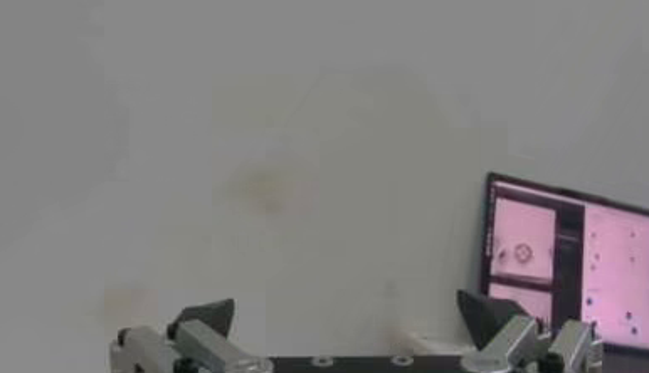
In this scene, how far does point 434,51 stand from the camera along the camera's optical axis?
81.6 cm

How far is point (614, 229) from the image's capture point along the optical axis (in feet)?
2.921

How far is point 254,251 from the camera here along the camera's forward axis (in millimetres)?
736

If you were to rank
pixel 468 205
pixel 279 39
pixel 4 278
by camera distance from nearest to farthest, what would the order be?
pixel 4 278, pixel 279 39, pixel 468 205

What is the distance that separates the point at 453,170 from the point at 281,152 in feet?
0.853

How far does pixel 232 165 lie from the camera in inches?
28.69

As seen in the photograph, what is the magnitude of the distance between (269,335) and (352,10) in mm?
459

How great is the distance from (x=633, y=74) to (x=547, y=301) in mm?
413

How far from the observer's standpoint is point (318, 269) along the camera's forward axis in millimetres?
762

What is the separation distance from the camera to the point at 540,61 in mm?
871

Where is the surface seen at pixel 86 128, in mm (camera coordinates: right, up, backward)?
(-291, 71, -679)

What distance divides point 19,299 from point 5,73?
0.895ft

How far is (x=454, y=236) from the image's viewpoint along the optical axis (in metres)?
0.824

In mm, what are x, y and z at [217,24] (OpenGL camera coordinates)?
(-140, 212, -725)

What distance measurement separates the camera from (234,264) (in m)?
0.729

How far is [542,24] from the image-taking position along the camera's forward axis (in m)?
0.873

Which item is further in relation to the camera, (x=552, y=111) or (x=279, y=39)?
(x=552, y=111)

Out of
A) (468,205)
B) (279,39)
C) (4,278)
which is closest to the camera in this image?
(4,278)

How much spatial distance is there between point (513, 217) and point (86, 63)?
2.078 ft

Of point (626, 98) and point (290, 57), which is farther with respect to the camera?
point (626, 98)

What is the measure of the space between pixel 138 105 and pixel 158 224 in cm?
15.2

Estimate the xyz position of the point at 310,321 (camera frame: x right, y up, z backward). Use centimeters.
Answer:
(-1.9, -18.2, -75.8)
